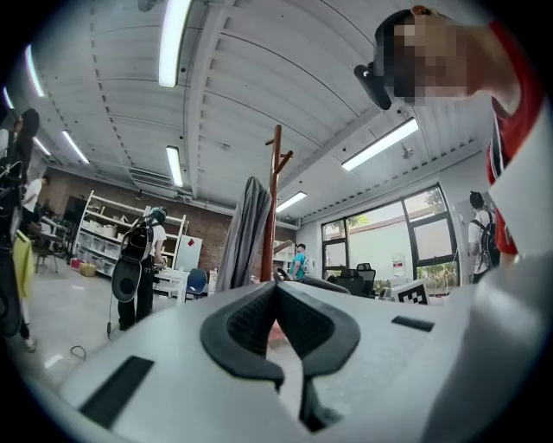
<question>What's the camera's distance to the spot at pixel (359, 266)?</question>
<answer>2.82 m</answer>
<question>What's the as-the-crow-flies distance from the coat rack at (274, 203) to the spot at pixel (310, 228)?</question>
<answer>4.63 m</answer>
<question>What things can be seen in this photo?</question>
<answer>In view are a black gripper, a wooden stand with grey cloth hanging on it, several people, shelves of items, chairs, windows and ceiling lights.</answer>
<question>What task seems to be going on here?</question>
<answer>Possibly handling clothing at a rack, though it's unclear</answer>
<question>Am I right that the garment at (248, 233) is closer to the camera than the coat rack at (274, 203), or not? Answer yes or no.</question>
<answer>yes</answer>
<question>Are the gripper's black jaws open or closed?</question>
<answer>The gripper looks closed, with the tips of its jaws together.</answer>
